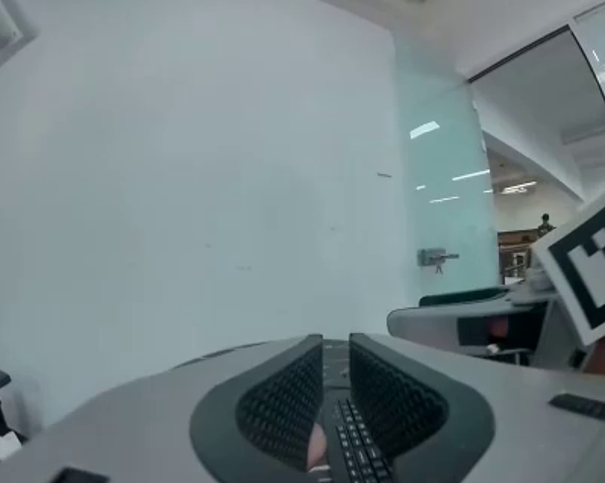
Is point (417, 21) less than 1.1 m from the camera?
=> nope
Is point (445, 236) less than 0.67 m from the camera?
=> nope
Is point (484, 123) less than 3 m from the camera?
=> yep
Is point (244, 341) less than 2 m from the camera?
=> yep
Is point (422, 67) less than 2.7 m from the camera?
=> yep
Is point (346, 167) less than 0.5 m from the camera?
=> nope
